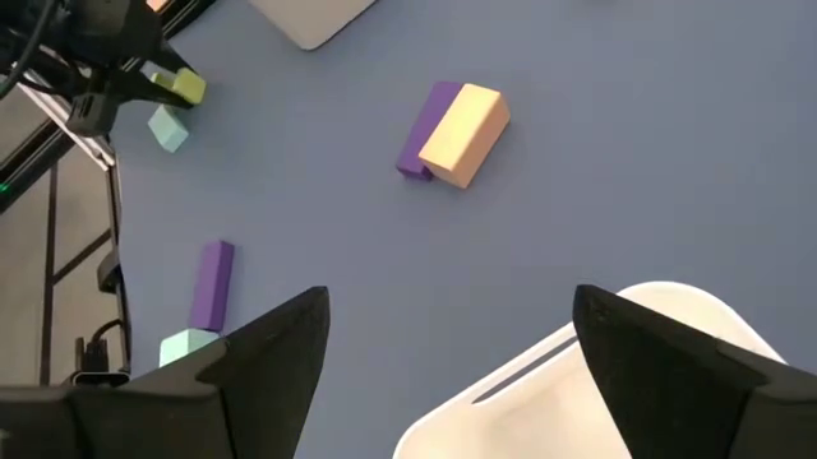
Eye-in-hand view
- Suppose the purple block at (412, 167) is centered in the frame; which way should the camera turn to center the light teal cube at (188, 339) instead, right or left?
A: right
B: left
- B
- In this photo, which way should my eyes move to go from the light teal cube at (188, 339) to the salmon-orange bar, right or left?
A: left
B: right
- B
